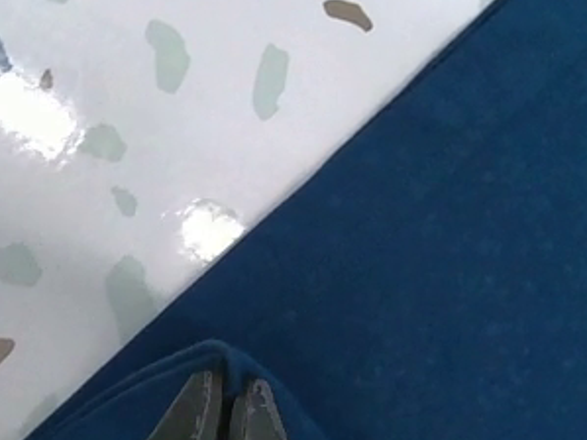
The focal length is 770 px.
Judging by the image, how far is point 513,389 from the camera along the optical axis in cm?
21.8

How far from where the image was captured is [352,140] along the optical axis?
20.8cm

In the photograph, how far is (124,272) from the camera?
0.196 m

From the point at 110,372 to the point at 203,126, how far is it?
68 millimetres

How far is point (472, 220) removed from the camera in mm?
215

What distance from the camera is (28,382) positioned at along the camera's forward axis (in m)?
0.192

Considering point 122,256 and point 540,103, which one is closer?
point 122,256

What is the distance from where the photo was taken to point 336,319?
0.680 ft

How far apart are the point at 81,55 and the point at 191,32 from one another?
0.029 meters

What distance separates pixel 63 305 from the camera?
19.3cm

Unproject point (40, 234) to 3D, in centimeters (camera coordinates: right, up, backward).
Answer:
(-6.4, -0.4, -19.2)

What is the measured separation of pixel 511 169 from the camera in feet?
0.712

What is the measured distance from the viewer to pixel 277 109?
0.204 meters

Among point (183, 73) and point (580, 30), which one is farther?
point (580, 30)

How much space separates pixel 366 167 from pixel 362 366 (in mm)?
54

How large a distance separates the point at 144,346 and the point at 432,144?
0.095 metres

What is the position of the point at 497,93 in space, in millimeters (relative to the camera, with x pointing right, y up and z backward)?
(56, 35, -216)

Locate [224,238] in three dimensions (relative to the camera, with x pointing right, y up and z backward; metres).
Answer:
(-0.018, -0.005, -0.202)

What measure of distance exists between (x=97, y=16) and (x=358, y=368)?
0.115 metres

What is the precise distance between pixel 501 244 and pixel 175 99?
0.098 m
